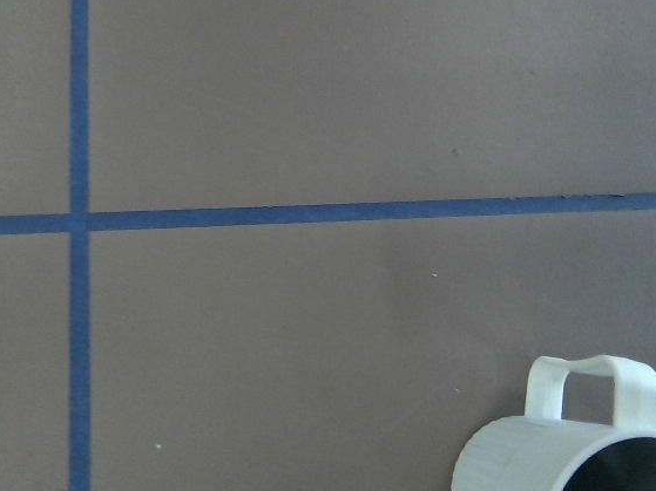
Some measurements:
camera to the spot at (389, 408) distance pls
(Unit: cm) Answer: 27.7
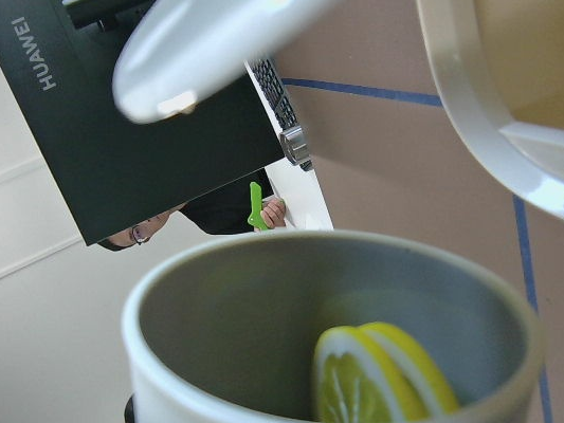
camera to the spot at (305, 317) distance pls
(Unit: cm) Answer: 15.1
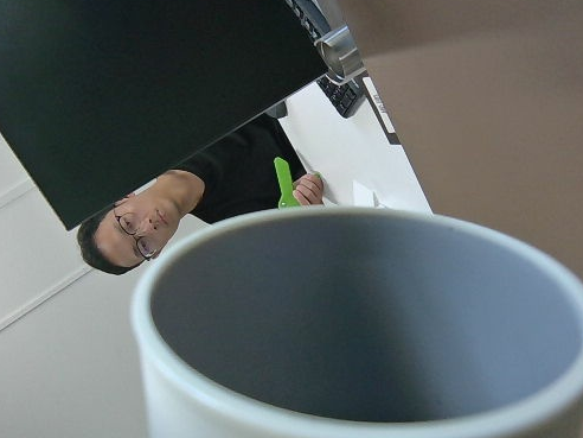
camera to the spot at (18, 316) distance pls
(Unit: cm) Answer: 226.9
